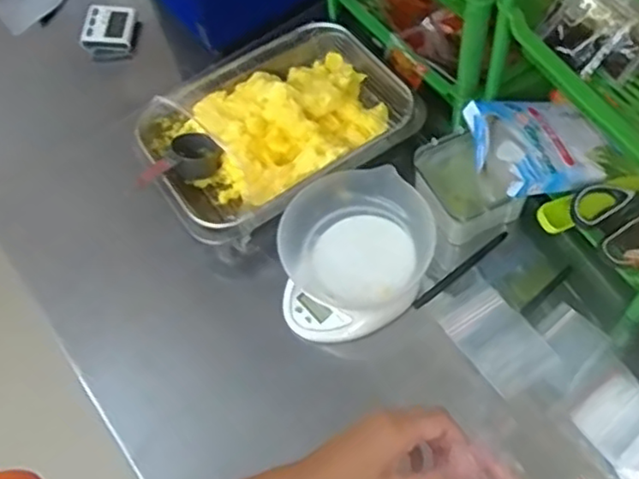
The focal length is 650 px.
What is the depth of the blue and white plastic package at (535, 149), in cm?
70.3
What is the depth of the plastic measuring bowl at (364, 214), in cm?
69.1
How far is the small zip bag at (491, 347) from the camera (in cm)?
66.5
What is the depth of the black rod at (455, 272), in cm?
71.9
